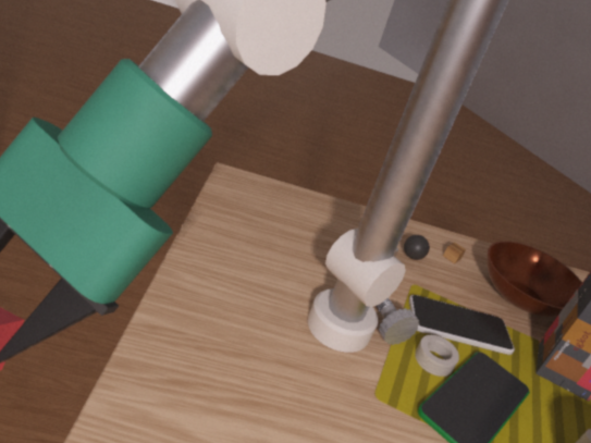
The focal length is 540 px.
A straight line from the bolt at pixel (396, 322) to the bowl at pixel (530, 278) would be 351 mm long.
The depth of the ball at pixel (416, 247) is 811 mm.
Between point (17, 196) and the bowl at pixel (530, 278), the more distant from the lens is the bowl at pixel (530, 278).
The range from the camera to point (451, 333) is 694 mm.
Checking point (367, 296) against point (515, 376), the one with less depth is point (367, 296).
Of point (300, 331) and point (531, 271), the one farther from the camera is point (531, 271).
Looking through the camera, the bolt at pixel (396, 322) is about 633 mm away.
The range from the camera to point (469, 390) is 617 mm.
